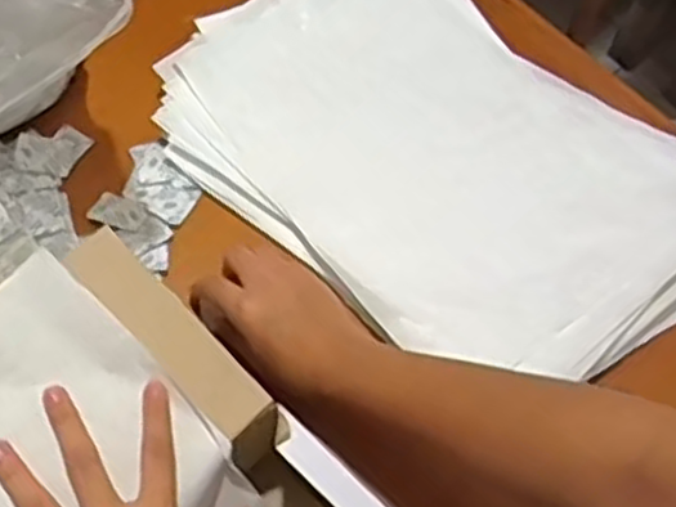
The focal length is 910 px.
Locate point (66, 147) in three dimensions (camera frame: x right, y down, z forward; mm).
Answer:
(-209, -82, 689)

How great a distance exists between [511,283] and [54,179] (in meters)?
0.348

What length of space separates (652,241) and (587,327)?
92 millimetres

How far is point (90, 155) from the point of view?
2.284ft

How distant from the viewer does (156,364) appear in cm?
50.1

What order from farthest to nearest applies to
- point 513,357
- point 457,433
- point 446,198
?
point 446,198, point 513,357, point 457,433

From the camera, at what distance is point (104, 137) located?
2.313ft

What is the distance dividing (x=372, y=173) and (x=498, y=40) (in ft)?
0.569

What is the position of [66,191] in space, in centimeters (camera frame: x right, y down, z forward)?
(-20.5, -4.7, 67.7)

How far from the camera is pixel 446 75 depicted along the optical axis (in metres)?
0.747

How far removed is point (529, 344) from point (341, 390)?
0.154 meters

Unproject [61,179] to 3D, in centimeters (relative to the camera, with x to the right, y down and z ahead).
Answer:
(-21.0, -5.6, 68.1)

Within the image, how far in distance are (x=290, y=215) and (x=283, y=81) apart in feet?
0.404

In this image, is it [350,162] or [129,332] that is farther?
[350,162]

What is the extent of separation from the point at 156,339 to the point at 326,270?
0.590 feet

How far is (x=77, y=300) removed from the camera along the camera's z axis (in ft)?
1.644

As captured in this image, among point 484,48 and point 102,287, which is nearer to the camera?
point 102,287

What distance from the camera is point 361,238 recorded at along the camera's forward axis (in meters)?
0.664

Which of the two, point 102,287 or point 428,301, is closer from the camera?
point 102,287

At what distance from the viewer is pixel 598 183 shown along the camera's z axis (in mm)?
695

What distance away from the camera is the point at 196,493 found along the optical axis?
0.494m

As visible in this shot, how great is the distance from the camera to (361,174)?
2.293 ft

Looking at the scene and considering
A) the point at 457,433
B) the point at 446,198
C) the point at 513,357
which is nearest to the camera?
the point at 457,433
